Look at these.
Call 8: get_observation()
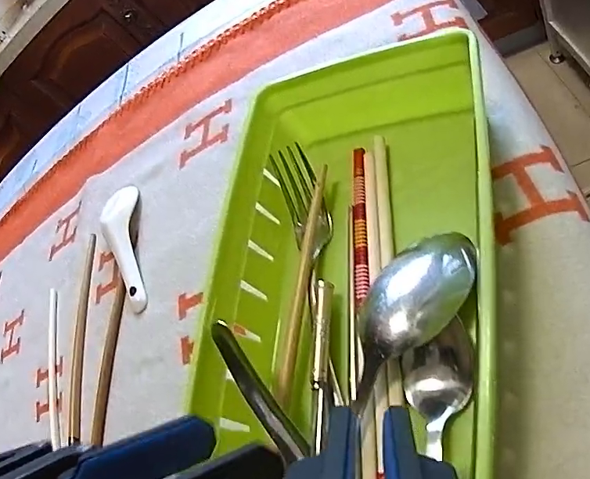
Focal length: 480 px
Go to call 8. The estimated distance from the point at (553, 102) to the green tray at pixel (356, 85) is 88.7 cm.
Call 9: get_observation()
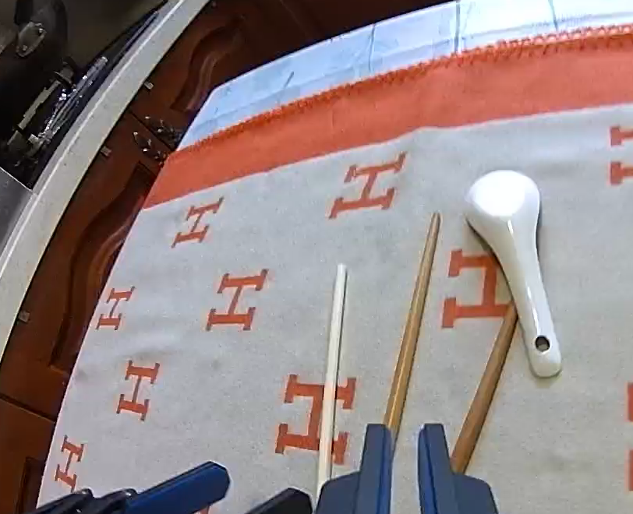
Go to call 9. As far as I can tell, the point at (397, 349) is 22.7 cm from the camera.
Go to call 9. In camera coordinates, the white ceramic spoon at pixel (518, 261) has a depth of 20.0 cm.
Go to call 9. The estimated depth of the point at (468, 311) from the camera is 21.5 cm.
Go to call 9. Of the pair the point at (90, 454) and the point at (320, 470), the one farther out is the point at (90, 454).
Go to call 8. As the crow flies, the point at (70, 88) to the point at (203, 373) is 99.0 cm.
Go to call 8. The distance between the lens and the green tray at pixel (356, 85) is 23.2 cm.
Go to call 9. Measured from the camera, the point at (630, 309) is 17.0 cm away.
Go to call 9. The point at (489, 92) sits 29.3 cm from the camera.
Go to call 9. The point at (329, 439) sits 21.8 cm from the camera.
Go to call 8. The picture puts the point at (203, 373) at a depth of 18.4 cm.
